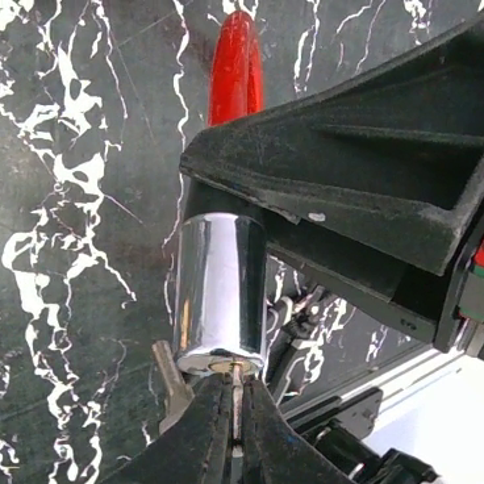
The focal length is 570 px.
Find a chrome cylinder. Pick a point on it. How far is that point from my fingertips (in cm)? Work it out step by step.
Where the fingertips would meet: at (235, 388), depth ≈ 14.9 cm
Chrome cylinder: at (221, 259), depth ≈ 14.7 cm
Ahead = object depth - fingertip depth = 14.7 - 14.9 = -0.2 cm
Right of the fingertips ≈ -0.4 cm
Down from the fingertips ≈ -3.4 cm
Total distance = sqrt(ahead^2 + right^2 + down^2) = sqrt((-0.2)^2 + (-0.4)^2 + (-3.4)^2) = 3.4 cm
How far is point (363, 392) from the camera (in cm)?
63.1
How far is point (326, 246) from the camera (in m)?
0.168
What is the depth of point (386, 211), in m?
0.124
